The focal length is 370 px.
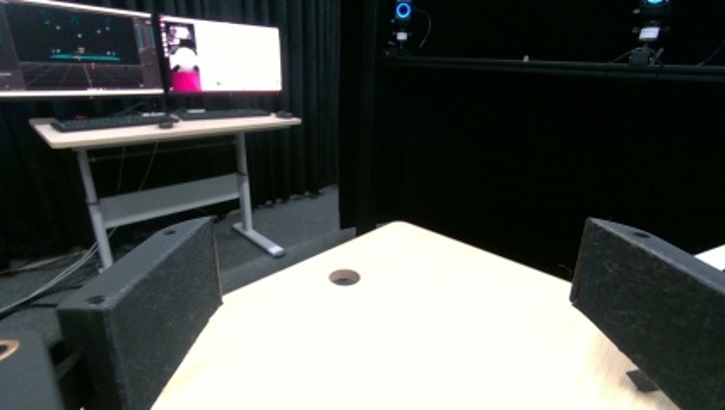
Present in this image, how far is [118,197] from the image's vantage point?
5.873 feet

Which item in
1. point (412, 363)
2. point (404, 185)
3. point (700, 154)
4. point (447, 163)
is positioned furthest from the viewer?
point (404, 185)

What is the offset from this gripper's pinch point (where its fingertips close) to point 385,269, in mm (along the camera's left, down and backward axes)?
(-29, 99, -504)

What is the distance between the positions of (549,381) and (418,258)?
287mm

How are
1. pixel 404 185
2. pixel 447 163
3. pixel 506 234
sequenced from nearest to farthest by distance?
1. pixel 506 234
2. pixel 447 163
3. pixel 404 185

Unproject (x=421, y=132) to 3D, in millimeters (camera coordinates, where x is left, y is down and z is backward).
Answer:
(-281, -348, -1771)

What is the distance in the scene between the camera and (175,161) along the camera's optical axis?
2.07m

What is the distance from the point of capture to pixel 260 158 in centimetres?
255.8

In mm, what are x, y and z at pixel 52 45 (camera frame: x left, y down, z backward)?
(1231, -635, -1462)

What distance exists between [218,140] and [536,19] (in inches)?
68.70

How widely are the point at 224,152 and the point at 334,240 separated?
847 mm

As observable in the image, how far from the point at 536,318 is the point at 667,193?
0.90 meters

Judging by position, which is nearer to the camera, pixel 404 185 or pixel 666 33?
pixel 666 33

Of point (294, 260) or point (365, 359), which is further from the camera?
point (294, 260)

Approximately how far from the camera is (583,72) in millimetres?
1140

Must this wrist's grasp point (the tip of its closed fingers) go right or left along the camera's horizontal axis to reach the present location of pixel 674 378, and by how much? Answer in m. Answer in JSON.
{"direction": "right", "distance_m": 0.048}

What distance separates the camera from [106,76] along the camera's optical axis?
160.6cm

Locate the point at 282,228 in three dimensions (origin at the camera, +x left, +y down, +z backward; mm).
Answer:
(513, 147, -2398)

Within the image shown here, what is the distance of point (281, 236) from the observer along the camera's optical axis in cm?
227.7

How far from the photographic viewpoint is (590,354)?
1.483 ft

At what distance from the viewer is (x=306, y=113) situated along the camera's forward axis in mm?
2709

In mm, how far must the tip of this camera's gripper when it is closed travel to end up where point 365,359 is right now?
359

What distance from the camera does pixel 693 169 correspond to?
1.03m

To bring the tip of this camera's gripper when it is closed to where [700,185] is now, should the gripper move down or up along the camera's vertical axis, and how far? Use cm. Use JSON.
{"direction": "up", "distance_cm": 6.3}

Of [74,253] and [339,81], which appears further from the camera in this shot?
[74,253]

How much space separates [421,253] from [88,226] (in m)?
2.05

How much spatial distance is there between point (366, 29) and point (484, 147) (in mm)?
735
